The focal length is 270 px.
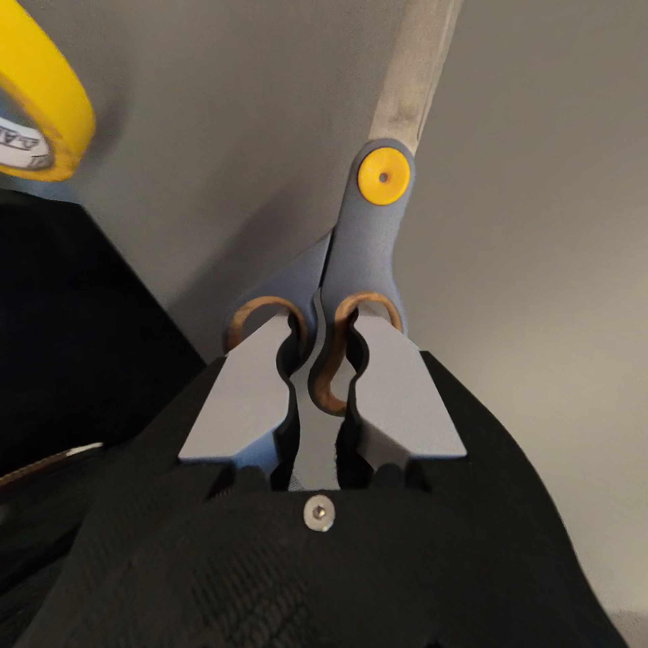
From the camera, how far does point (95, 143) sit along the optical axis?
194mm

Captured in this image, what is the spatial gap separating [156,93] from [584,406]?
325 mm

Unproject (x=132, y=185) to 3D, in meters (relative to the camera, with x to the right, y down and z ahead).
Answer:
(-0.137, -0.100, 0.195)

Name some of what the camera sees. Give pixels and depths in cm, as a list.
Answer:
- tape roll [45,105]: 10.9 cm
- yellow pivot cap [384,175]: 9.7 cm

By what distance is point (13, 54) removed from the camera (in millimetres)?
96

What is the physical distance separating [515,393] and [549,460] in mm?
50

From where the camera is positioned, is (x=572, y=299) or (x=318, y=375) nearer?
(x=318, y=375)

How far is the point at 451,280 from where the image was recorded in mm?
159

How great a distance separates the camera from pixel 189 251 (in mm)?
197

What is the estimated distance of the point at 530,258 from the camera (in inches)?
5.76

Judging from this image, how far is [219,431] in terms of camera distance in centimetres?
6.9

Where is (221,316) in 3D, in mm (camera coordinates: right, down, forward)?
(-77, -6, 205)

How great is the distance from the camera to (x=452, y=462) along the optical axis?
2.45 inches

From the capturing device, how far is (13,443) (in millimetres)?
166

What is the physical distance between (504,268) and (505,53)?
0.329ft

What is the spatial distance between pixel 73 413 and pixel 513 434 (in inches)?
11.87

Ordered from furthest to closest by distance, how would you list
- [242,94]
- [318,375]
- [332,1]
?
[242,94] > [332,1] > [318,375]
